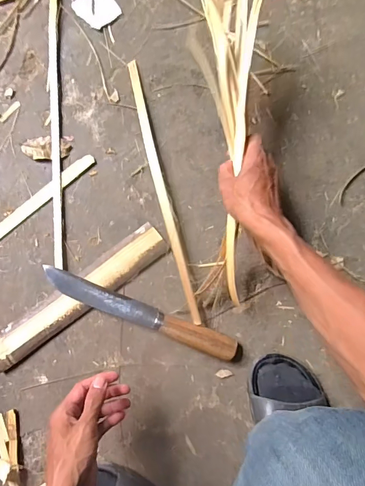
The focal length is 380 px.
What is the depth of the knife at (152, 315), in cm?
56.4
